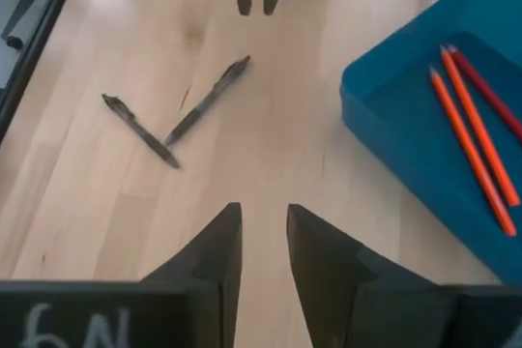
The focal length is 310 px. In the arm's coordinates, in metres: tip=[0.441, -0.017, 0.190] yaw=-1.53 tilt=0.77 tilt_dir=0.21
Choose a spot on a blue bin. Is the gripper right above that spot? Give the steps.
Blue bin: pixel (392, 112)
Where the gripper would land: (275, 273)
Error right in the image ≈ 0.125 m
Error up in the image ≈ 0.151 m
Image right, in the arm's axes = (cos(yaw), sin(yaw)) = (cos(-1.53), sin(-1.53)) = (0.041, -0.999)
Image up, in the arm's axes = (-sin(yaw), cos(yaw)) = (0.999, 0.041)
Move = error right × image right + error up × image up = 0.125 × (0.041, -0.999) + 0.151 × (0.999, 0.041) = (0.156, -0.119) m
New position = tip + move = (0.441, -0.017) + (0.156, -0.119) = (0.597, -0.136) m
Length of the move = √(0.156² + (-0.119)²) = 0.196 m
Lined up (within 0.02 m)? 0.196 ≥ 0.02, so no
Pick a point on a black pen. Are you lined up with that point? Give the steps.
Black pen: pixel (116, 104)
Where the gripper would land: (275, 273)
Error right in the image ≈ -0.179 m
Error up in the image ≈ 0.194 m
Image right, in the arm's axes = (cos(yaw), sin(yaw)) = (cos(-1.53), sin(-1.53)) = (0.041, -0.999)
Image up, in the arm's axes = (-sin(yaw), cos(yaw)) = (0.999, 0.041)
Move = error right × image right + error up × image up = -0.179 × (0.041, -0.999) + 0.194 × (0.999, 0.041) = (0.186, 0.187) m
New position = tip + move = (0.441, -0.017) + (0.186, 0.187) = (0.627, 0.170) m
Length of the move = √(0.186² + 0.187²) = 0.264 m
Lined up (within 0.02 m)? 0.264 ≥ 0.02, so no
